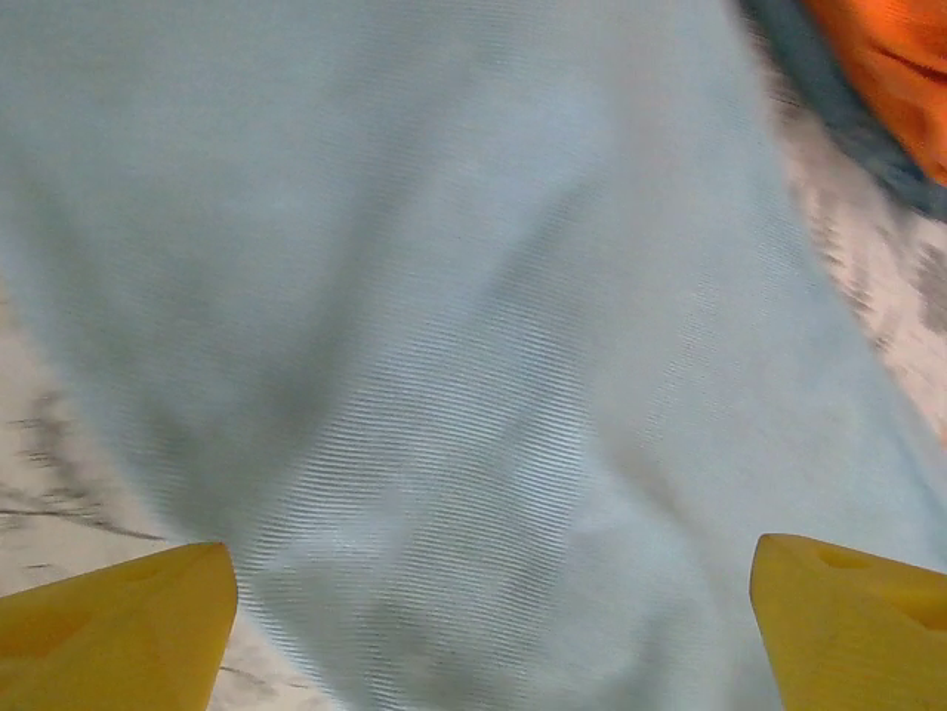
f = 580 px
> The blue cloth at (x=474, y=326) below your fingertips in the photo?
no
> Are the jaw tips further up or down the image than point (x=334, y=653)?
up
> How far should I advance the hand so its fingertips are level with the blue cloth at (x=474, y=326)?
3.6 inches
